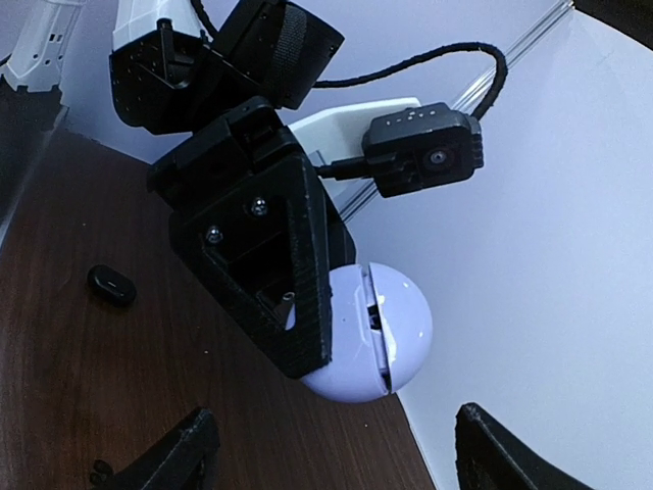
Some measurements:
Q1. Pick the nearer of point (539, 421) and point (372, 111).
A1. Point (372, 111) is closer to the camera.

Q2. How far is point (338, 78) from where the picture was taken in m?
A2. It's about 0.651 metres away.

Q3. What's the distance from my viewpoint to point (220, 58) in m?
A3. Its depth is about 0.175 metres.

